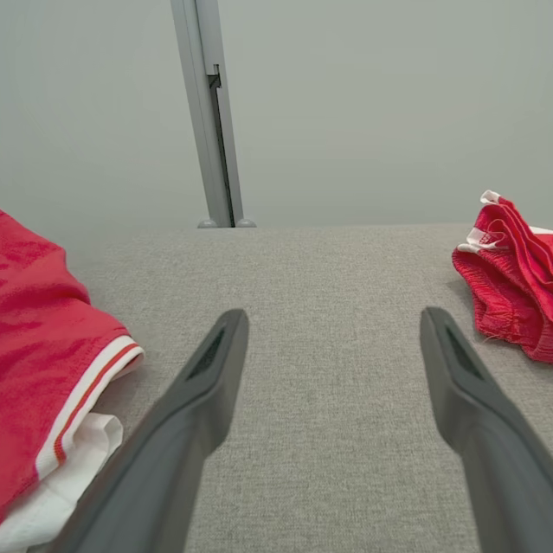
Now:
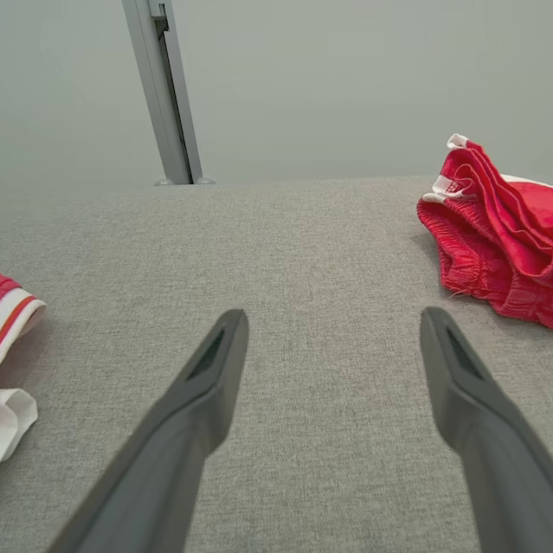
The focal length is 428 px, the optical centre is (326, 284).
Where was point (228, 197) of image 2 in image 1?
[275, 241]
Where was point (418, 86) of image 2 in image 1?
[448, 138]
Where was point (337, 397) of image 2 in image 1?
[381, 429]
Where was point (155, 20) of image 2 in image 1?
[209, 77]
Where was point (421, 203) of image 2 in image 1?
[456, 253]
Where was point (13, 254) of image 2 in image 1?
[87, 289]
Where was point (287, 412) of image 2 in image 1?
[337, 441]
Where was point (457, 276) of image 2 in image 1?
[491, 321]
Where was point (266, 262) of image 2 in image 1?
[313, 303]
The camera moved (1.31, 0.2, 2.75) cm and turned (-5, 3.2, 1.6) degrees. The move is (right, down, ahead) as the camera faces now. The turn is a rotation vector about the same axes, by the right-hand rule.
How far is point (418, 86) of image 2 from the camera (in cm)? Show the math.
Match in image 1: (448, 138)
Lens distortion: small
Without the rotation = (448, 138) rotated by (5, -3.2, -1.6) degrees = (422, 94)
Disparity in y = 94 - 86 = 8 px, too small to triangulate
Depth ≈ 70.5 cm
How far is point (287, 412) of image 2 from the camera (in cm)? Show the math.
Match in image 1: (337, 441)
Lens distortion: small
Without the rotation = (337, 441) rotated by (5, -3.2, -1.6) degrees = (317, 400)
Disparity in x = 317 - 287 = 30 px
Pixels from centre = 317 - 326 = -9 px
Depth = (focal length · move right - pixels from centre · move ahead) / disparity = (428 · 1.31 - (-9) · 2.75) / 30 = (560.68 - (-24.75)) / 30 = 585.43 / 30 = 19.5 cm
